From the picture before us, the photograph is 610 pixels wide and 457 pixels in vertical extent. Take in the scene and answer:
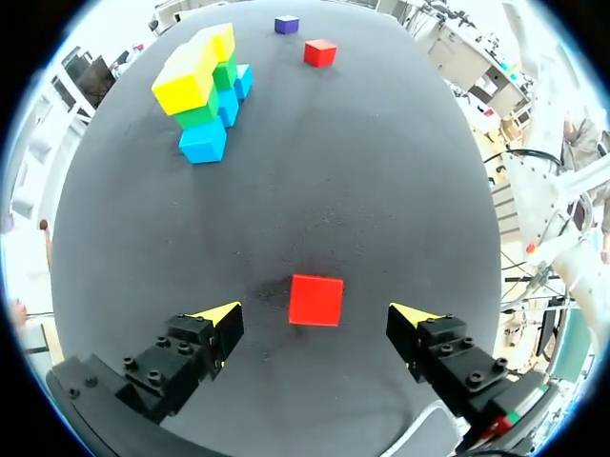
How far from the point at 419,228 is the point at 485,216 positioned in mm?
126

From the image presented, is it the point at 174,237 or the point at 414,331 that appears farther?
the point at 174,237

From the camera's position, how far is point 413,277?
159 millimetres

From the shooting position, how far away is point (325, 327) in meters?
0.142

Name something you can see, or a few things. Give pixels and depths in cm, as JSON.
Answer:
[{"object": "red cube", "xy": [315, 300], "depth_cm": 11.6}]

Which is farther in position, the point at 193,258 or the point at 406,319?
the point at 193,258

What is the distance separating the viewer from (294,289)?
0.115 meters

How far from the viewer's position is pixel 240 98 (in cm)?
16.8

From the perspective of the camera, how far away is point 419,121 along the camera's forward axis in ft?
0.655

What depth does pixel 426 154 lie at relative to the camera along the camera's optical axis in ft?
0.619

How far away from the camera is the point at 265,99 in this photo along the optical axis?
17.5 centimetres

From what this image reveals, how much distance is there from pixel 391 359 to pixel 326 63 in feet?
1.124

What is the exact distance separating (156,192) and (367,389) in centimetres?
26.3

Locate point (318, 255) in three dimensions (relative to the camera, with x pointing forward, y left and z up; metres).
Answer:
(0.152, -0.003, -0.017)

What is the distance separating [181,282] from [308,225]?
0.375 ft

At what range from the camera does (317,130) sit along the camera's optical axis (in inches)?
6.84

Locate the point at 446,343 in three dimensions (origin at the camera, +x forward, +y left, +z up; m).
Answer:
(0.057, -0.052, -0.043)

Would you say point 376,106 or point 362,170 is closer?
point 362,170
